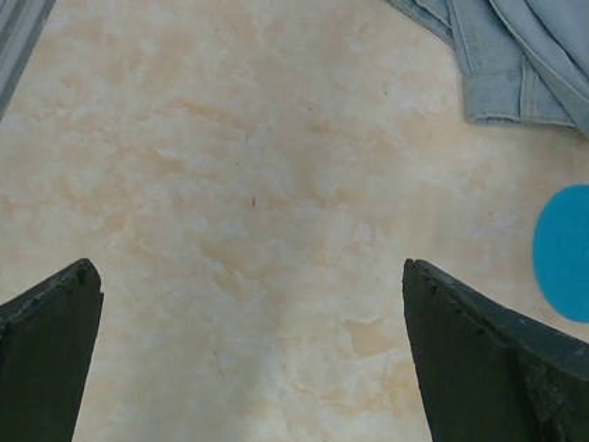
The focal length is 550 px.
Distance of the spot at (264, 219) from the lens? 42.9 centimetres
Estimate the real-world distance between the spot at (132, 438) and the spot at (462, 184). 32.1 centimetres
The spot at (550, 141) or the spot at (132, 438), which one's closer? the spot at (132, 438)
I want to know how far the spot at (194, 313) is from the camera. 40.6 centimetres
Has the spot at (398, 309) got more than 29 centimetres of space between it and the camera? yes
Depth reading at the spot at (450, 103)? 47.4 centimetres
